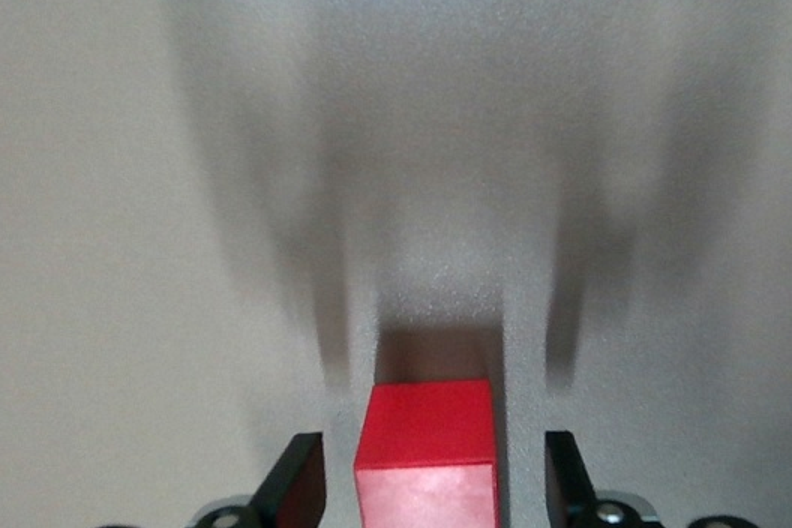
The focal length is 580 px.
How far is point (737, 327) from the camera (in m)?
0.16
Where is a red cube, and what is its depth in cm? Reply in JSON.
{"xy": [426, 468], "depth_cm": 13.8}
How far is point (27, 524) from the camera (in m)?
0.20
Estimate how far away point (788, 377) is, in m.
0.17
